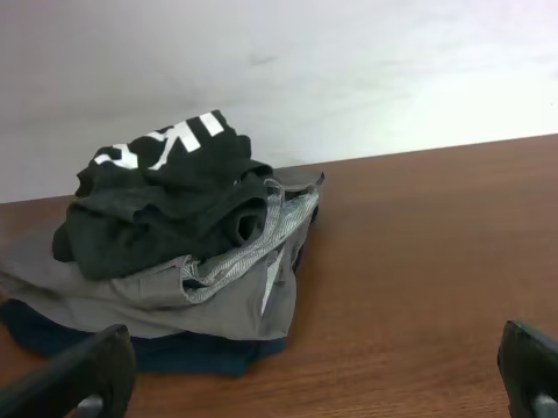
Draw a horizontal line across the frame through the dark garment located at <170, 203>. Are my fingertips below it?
Yes
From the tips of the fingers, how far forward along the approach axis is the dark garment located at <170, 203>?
~231 mm
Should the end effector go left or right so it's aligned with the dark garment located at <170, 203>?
Left
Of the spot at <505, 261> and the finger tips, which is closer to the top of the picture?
The spot at <505, 261>
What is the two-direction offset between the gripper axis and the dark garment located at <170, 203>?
Left: 132 mm / down: 70 mm
